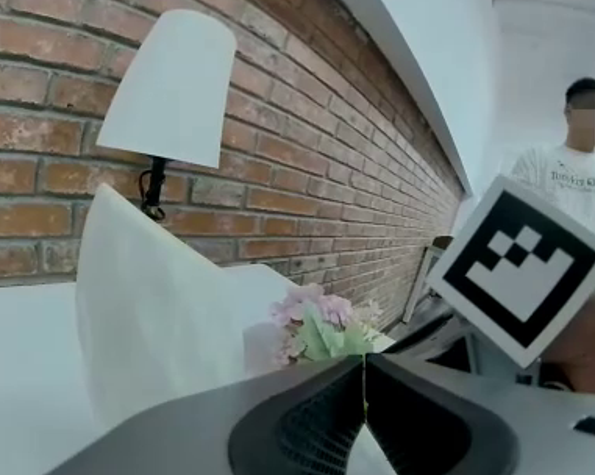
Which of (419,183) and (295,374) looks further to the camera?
(419,183)

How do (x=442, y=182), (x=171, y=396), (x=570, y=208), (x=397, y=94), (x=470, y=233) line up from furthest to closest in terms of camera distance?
(x=442, y=182) > (x=397, y=94) > (x=570, y=208) > (x=171, y=396) > (x=470, y=233)

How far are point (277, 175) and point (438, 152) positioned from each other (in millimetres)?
1227

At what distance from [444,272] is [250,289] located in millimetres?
412

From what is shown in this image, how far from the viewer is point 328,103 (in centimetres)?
57.9

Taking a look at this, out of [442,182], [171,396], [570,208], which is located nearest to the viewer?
[171,396]

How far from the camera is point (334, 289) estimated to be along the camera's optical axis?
0.895m

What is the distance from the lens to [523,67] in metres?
1.532

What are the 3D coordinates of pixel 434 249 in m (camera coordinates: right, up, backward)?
(1.076, -0.089, -1.647)

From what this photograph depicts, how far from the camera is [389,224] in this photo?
1072 mm

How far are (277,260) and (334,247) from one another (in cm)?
25.1

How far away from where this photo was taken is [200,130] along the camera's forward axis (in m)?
0.264

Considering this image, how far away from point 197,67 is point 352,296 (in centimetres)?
97.1

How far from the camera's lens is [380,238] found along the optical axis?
3.407 feet

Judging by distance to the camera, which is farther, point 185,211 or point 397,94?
point 397,94

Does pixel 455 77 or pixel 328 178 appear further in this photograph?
pixel 455 77

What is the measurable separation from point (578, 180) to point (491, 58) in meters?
1.475

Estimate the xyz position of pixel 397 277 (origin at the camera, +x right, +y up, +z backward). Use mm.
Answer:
(638, -261, -1415)

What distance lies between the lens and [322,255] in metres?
0.770

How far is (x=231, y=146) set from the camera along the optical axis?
0.460 metres

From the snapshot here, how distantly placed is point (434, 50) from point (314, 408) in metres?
0.968

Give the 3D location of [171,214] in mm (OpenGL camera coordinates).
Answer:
(-229, 41, -425)

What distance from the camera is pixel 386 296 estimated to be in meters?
1.370
